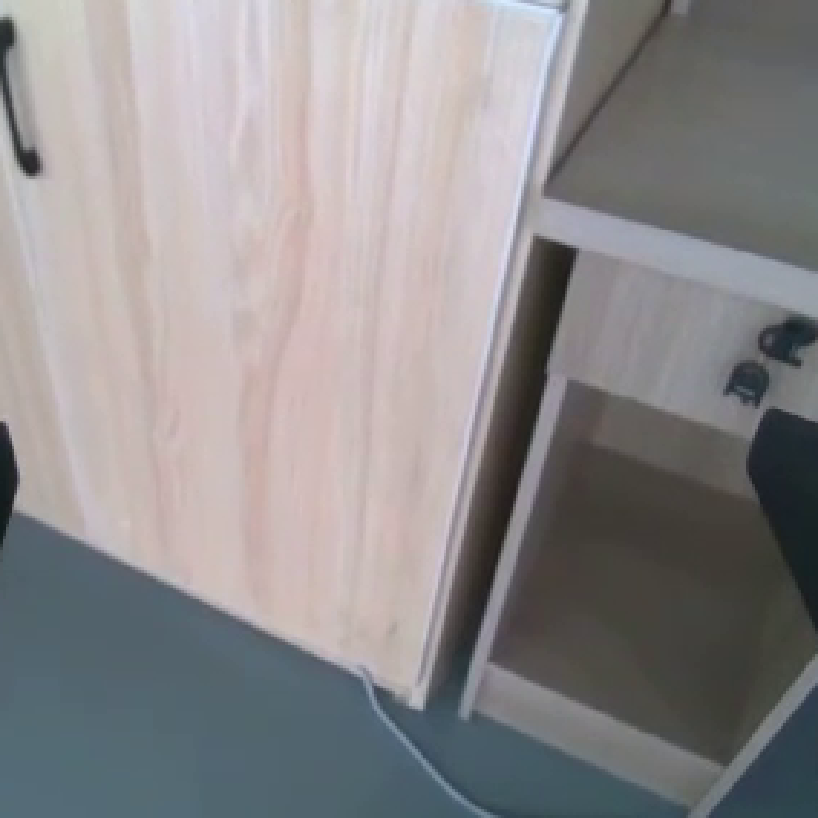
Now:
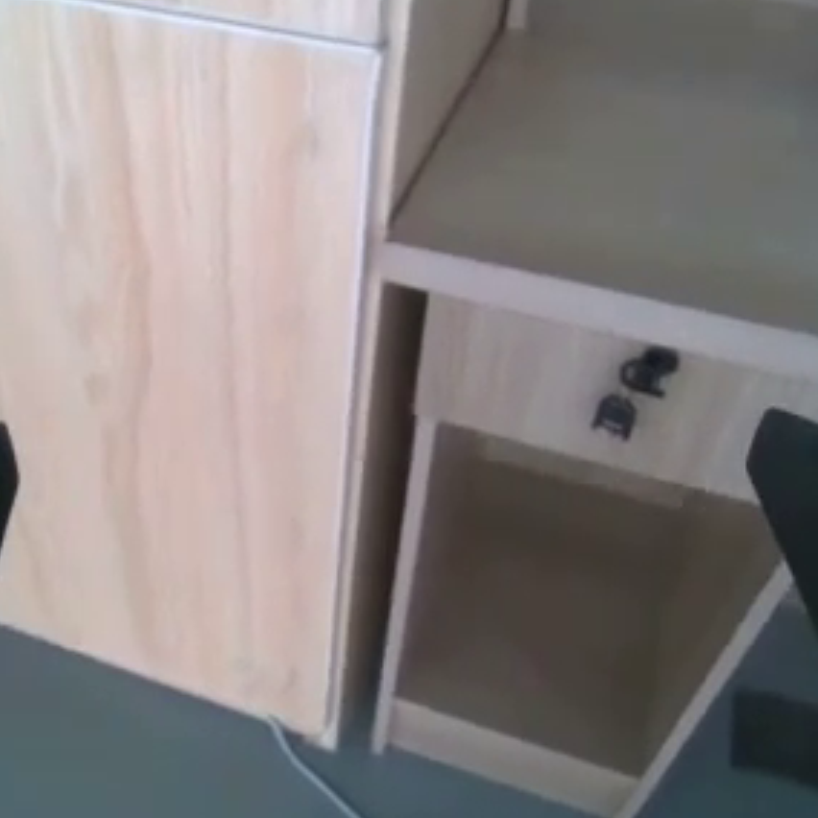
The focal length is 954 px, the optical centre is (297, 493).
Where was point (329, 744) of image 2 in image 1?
[418, 704]
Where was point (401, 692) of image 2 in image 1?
[495, 658]
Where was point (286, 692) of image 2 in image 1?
[383, 645]
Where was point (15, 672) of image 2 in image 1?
[128, 609]
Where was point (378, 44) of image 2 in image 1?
[561, 6]
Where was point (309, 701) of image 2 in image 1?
[404, 657]
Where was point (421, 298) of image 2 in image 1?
[570, 254]
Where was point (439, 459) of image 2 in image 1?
[563, 420]
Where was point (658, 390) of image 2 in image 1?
[795, 358]
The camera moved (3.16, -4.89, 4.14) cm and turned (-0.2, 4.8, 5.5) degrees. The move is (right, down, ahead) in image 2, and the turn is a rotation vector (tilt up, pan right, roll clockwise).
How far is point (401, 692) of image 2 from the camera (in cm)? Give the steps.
Match in image 1: (495, 658)
Lens distortion: small
Corrected for the turn = (495, 658) rotated by (0.2, -4.8, -5.5) degrees = (427, 637)
Disparity in y = 637 - 692 = -55 px
Pixels from centre = 637 - 493 = 144 px
Depth = (focal length * move down - pixels from centre * move ahead) / disparity = (954 * (-4.89) - 144 * 4.14) / (-55) = (-4665.06 - 596.16) / (-55) = -5261.22 / (-55) = 95.7 cm
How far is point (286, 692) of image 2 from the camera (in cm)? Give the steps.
Match in image 1: (383, 645)
Lens distortion: small
Corrected for the turn = (383, 645) rotated by (0.2, -4.8, -5.5) degrees = (317, 636)
Disparity in y = 636 - 692 = -56 px
Pixels from centre = 636 - 493 = 143 px
Depth = (focal length * move down - pixels from centre * move ahead) / disparity = (954 * (-4.89) - 143 * 4.14) / (-56) = (-4665.06 - 592.02) / (-56) = -5257.08 / (-56) = 93.9 cm
